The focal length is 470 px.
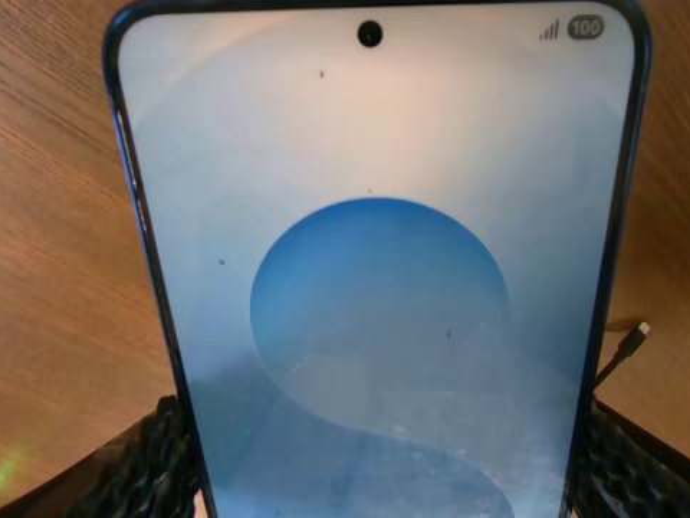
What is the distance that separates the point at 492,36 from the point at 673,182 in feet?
0.798

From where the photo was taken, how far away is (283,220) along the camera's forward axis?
7.4cm

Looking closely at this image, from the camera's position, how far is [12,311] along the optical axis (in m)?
0.279

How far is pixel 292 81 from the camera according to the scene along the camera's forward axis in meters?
0.066

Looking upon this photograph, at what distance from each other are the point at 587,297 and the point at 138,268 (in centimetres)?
24.5

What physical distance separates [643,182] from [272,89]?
24.7 centimetres

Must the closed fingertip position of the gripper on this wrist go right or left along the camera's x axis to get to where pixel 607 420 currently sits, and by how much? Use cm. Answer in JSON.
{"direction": "right", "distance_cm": 3.8}

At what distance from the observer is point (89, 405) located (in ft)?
1.041

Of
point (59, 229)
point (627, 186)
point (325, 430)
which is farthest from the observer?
point (59, 229)

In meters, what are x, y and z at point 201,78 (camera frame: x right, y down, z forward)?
(-0.020, -0.026, 0.068)

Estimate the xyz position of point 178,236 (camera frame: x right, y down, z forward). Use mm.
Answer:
(-26, -4, 78)

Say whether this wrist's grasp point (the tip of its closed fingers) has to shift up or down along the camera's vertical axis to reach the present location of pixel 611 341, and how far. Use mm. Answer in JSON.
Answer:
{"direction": "down", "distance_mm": 22}

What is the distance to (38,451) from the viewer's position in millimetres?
339

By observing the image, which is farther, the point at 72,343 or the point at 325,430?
the point at 72,343

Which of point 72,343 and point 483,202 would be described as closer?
point 483,202

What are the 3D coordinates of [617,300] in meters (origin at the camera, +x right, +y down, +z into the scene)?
(0.174, 0.026, 0.282)

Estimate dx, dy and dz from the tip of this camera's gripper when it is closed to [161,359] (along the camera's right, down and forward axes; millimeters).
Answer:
(-120, 28, 204)

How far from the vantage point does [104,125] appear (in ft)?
0.742

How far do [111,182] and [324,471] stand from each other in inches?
7.92

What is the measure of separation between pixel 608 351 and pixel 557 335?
0.274 m

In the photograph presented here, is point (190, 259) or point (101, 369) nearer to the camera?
point (190, 259)

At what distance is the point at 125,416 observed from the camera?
1.062 ft

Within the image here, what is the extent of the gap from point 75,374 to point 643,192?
1.164 ft

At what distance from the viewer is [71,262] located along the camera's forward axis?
26.3 centimetres

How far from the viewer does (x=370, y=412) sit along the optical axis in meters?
0.085

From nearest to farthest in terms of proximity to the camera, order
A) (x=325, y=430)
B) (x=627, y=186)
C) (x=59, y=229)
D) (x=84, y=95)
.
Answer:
(x=627, y=186), (x=325, y=430), (x=84, y=95), (x=59, y=229)

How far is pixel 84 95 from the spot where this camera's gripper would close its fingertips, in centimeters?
20.6
